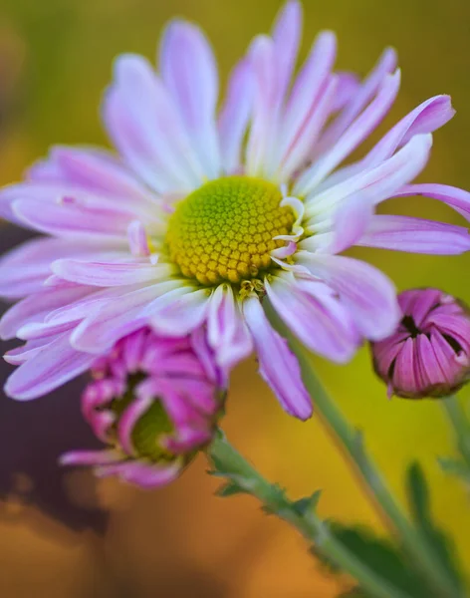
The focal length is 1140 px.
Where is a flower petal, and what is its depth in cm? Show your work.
Pixel: (192, 87)
Endpoints: (178, 21), (214, 176)
Size in pixels = sqrt((214 - 178)^2 + (176 - 21)^2) = 159 px
True size: about 2.1 cm
Depth = focal length * true size / size in pixels = 1140 * 2.1 / 159 = 15.1 cm
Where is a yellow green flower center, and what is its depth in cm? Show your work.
Pixel: (228, 229)
Endpoints: (169, 258), (288, 206)
Size in pixels = sqrt((288 - 169)^2 + (258 - 206)^2) = 130 px
True size: about 1.4 cm
Depth = focal length * true size / size in pixels = 1140 * 1.4 / 130 = 12.3 cm
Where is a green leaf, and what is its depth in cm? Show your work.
Pixel: (428, 523)
Endpoints: (408, 467), (457, 587)
Size in pixels = sqrt((457 - 408)^2 + (587 - 467)^2) = 130 px
True size: about 1.6 cm
Depth = focal length * true size / size in pixels = 1140 * 1.6 / 130 = 14.0 cm
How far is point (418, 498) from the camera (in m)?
0.136
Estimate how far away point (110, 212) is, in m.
0.135
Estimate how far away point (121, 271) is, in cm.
12.0
